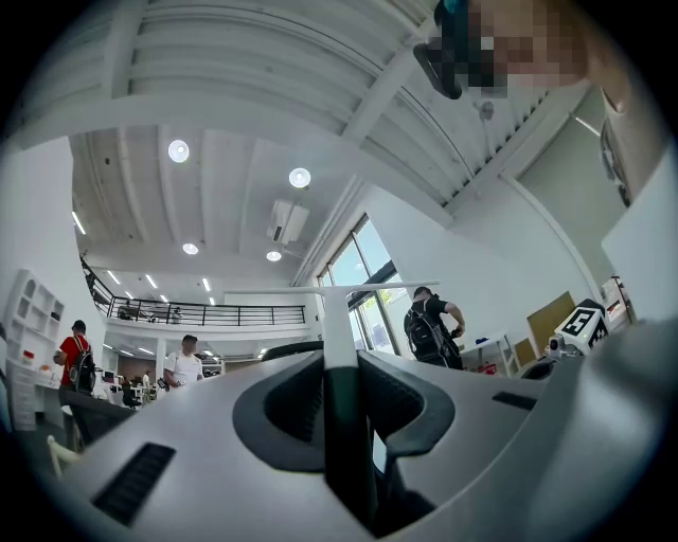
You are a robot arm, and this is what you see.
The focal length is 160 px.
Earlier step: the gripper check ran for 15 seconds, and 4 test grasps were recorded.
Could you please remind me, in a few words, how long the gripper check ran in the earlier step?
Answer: 15 seconds
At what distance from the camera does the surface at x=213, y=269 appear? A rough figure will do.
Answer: 5.2m
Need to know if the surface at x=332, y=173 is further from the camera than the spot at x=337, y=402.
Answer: yes
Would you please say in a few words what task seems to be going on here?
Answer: Possibly setting up a gripper; it's unclear
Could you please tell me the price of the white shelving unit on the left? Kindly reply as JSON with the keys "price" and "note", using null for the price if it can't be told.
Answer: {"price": null, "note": "The price can't be told from the photo."}
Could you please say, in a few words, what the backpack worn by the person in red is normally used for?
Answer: Carrying belongings
